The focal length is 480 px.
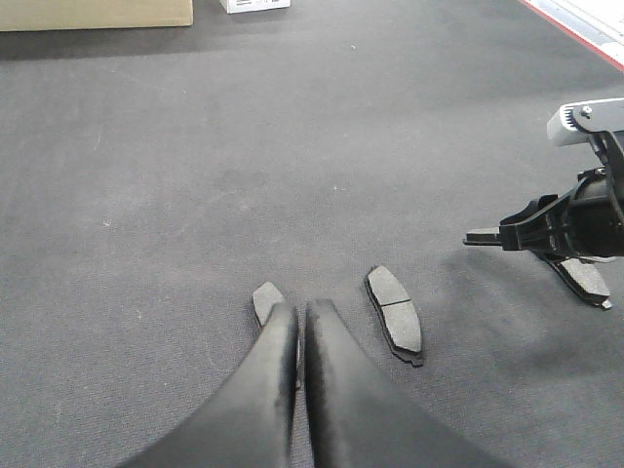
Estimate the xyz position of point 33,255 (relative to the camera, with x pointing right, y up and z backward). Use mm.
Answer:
(-285, -44, -518)

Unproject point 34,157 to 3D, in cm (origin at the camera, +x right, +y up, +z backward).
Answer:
(-35.3, 7.6, -64.3)

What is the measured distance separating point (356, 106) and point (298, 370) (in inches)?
27.15

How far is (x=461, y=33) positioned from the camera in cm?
97.8

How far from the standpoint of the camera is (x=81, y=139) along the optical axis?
67.5 centimetres

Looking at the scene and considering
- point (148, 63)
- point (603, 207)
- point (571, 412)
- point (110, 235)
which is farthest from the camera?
point (148, 63)

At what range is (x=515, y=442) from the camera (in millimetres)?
394

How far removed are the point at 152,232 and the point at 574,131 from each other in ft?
1.389

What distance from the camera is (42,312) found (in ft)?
1.528

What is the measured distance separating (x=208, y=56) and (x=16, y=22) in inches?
14.54

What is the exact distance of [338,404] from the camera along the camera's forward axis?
0.076 metres

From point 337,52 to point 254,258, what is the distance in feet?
1.739

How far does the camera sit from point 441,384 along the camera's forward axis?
42.6 cm

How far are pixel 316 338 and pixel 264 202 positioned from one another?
0.494 meters

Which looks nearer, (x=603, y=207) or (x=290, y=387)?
(x=290, y=387)

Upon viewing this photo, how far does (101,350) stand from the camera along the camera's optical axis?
43.8 cm

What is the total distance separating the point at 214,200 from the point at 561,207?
37.6cm

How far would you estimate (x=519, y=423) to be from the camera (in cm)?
40.4

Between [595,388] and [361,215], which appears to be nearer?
[595,388]

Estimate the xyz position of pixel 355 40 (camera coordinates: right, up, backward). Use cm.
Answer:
(10.5, 33.9, -94.2)

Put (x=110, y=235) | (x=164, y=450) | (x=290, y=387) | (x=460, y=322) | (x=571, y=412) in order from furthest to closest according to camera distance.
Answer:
1. (x=110, y=235)
2. (x=460, y=322)
3. (x=571, y=412)
4. (x=290, y=387)
5. (x=164, y=450)

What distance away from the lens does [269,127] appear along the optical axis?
0.713 meters

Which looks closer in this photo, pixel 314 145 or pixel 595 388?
pixel 595 388
